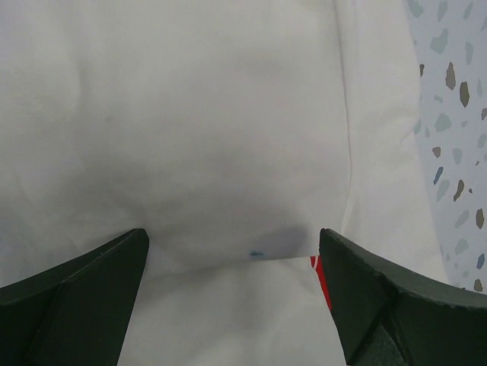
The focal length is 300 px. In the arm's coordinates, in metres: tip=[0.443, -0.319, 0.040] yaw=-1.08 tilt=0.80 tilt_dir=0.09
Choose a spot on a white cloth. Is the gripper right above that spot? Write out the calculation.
White cloth: pixel (230, 127)
Going straight down, the gripper lands at: (218, 223)
Error right in the picture ≈ 0.007 m
Error up in the picture ≈ 0.054 m
Picture right, in the arm's axes = (cos(yaw), sin(yaw)) = (cos(-1.08), sin(-1.08)) = (0.471, -0.882)
Picture up, in the arm's axes = (-sin(yaw), cos(yaw)) = (0.882, 0.471)
Move = error right * picture right + error up * picture up = 0.007 * (0.471, -0.882) + 0.054 * (0.882, 0.471) = (0.051, 0.019) m
Goal = tip + move = (0.443, -0.319) + (0.051, 0.019) = (0.494, -0.300) m
Length of the move = sqrt(0.051^2 + 0.019^2) = 0.054 m
Lined up (within 0.02 m)? 0.054 >= 0.02, so no
